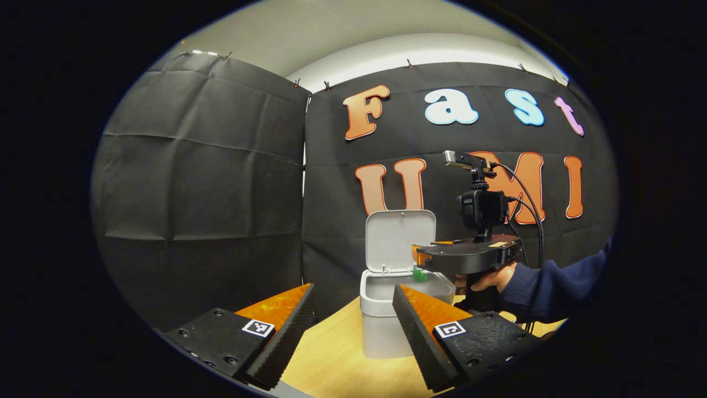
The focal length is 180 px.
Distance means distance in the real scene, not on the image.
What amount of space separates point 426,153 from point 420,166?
0.091 metres

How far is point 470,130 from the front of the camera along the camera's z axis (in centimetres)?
57.0

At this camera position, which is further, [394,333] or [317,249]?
[317,249]

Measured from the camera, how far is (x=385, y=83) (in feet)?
2.557

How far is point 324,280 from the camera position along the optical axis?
938 mm

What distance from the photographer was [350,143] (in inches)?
35.74

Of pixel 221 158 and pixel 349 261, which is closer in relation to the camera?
pixel 221 158

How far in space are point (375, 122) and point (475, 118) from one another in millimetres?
505

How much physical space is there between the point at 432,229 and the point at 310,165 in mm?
757

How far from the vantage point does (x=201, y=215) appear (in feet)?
1.630

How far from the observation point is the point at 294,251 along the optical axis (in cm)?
91.3

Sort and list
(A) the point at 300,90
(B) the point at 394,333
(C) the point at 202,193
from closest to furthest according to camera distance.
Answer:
1. (B) the point at 394,333
2. (C) the point at 202,193
3. (A) the point at 300,90

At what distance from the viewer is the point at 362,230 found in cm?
87.8

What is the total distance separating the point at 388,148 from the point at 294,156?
0.522 m

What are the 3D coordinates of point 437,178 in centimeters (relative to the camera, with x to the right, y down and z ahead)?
(35.2, -10.6, 66.4)

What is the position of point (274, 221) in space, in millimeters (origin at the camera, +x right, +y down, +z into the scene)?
(-383, 115, 815)

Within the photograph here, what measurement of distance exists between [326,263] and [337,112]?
1.018 m

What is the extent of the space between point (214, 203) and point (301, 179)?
20.59 inches

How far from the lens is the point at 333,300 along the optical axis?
3.003 feet

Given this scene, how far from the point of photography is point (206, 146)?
1.656ft

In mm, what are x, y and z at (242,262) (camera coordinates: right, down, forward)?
(-488, 309, 634)

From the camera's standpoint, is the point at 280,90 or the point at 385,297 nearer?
the point at 385,297

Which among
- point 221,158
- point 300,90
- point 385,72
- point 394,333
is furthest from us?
point 300,90
